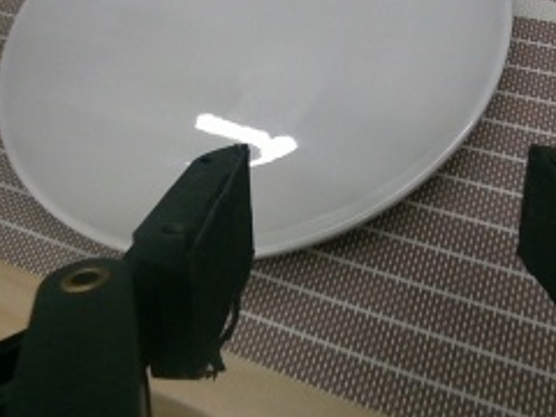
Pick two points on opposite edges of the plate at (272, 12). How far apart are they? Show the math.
Physical size ≈ 19.5 cm
Edge pixels: (1, 62), (503, 62)
Size in the image = 503 - 1 = 502 px
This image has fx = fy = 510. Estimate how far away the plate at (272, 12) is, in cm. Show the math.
Depth = focal length * physical size / size in the image = 510 * 19.5 / 502 = 19.8 cm
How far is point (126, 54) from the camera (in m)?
0.213
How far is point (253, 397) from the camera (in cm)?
14.8
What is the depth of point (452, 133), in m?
0.158
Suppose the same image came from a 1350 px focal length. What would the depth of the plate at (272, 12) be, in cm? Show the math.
Depth = focal length * physical size / size in the image = 1350 * 19.5 / 502 = 52.4 cm
